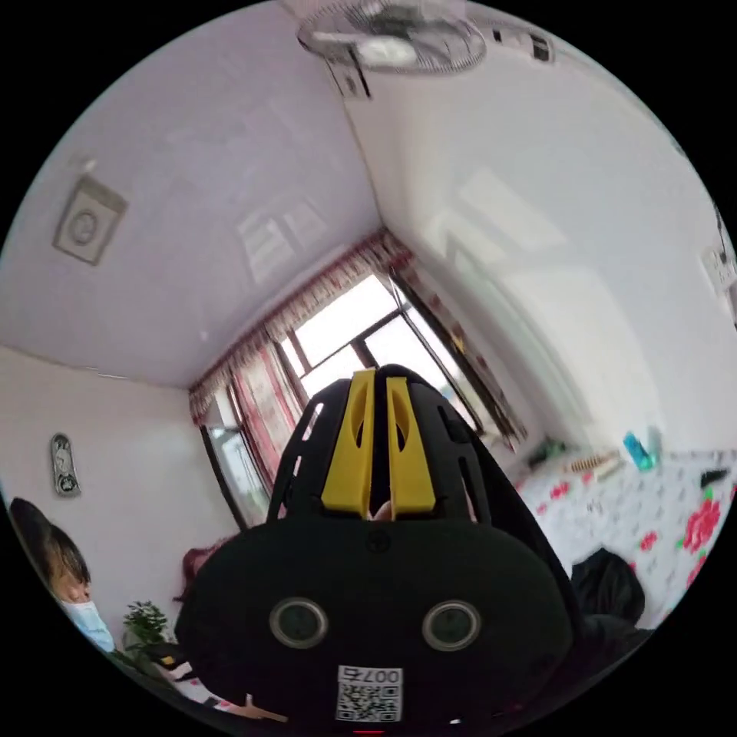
> how far away is pixel 275,390 from pixel 346,322
In m, please. Answer in a sentence.
The vector from pixel 346,322 to pixel 275,390 has a length of 0.99 m.
> What's the range from the camera to pixel 410,342 (m)? Answer in a sentence.
From the look of it, pixel 410,342 is 2.07 m from the camera.
> What is the distance between the camera and pixel 355,326 (m)? Answer in a sentence.
The estimated depth of pixel 355,326 from the camera is 2.16 m.
> Which object, pixel 454,463 or pixel 275,390, has more distance to the camera? Answer in a sentence.
Of pixel 454,463 and pixel 275,390, the camera is farther from pixel 275,390.
